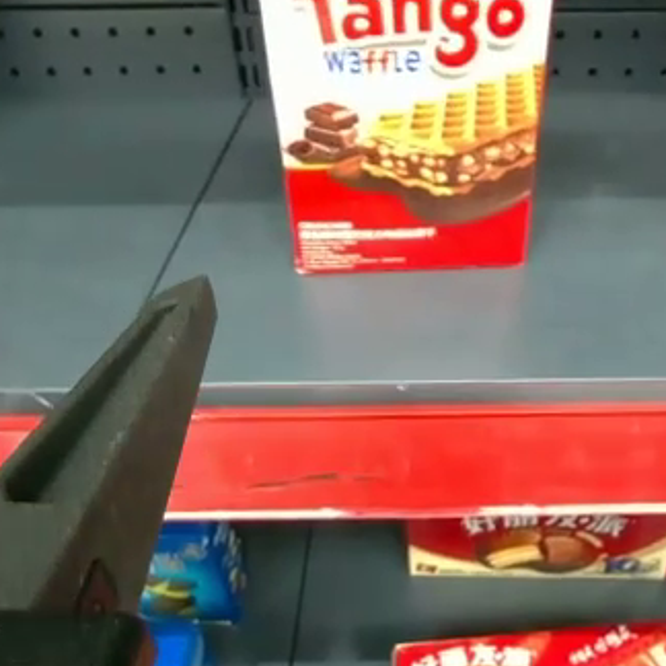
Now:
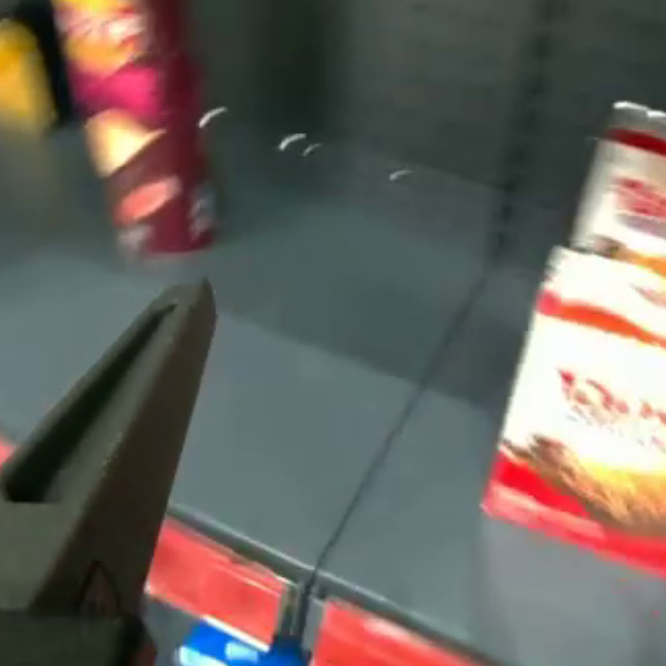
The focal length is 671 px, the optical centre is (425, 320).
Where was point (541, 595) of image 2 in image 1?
[390, 322]
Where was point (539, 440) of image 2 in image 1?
[316, 122]
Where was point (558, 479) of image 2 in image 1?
[358, 176]
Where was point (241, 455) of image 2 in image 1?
out of view
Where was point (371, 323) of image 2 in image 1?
[119, 173]
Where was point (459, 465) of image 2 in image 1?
[259, 251]
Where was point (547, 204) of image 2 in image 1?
hidden
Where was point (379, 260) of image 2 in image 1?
[116, 126]
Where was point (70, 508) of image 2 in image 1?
on the gripper
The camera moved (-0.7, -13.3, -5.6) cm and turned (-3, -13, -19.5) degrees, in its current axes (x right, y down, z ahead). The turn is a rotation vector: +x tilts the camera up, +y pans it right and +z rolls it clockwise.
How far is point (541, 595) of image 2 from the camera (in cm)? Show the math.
In image 1: (390, 322)
Lens distortion: small
Without the rotation = (390, 322) rotated by (3, 13, 19.5) degrees = (548, 301)
Parallax in y = 301 − 595 = -294 px
Pixels from centre = 301 − 320 = -19 px
Depth = (focal length × move down − pixels from centre × move ahead) / parallax = (671 × (-13.3) − (-19) × (-5.6)) / (-294) = (-8924.3 − 106.4) / (-294) = -9030.7 / (-294) = 30.7 cm
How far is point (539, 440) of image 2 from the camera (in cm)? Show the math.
In image 1: (316, 122)
Lens distortion: small
Without the rotation = (316, 122) rotated by (3, 13, 19.5) degrees = (545, 84)
Parallax in y = 84 − 440 = -356 px
Pixels from centre = 84 − 320 = -236 px
Depth = (focal length × move down − pixels from centre × move ahead) / parallax = (671 × (-13.3) − (-236) × (-5.6)) / (-356) = (-8924.3 − 1321.6) / (-356) = -10245.9 / (-356) = 28.8 cm
